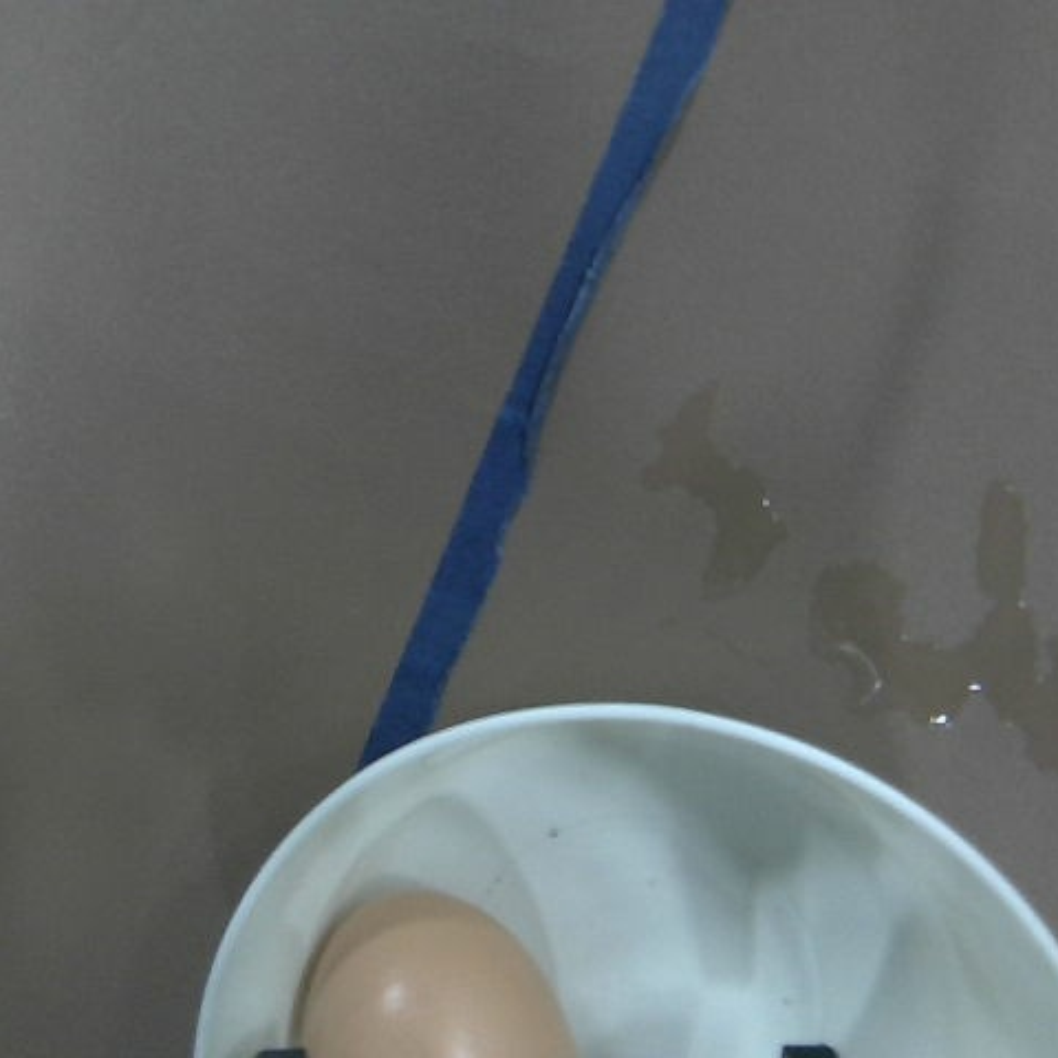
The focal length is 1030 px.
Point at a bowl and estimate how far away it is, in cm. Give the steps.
Position in the image: (754, 882)
Edge pixels: (254, 881), (1006, 881)
Apparent size = 1006 − 254 = 752 px
Physical size ≈ 11.6 cm
Depth = focal length × physical size / apparent size = 1030 × 11.6 / 752 = 15.9 cm
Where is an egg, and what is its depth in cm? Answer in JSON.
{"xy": [430, 990], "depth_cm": 15.8}
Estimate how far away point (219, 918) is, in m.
0.195
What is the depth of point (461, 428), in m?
0.177
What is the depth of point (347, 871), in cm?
17.5
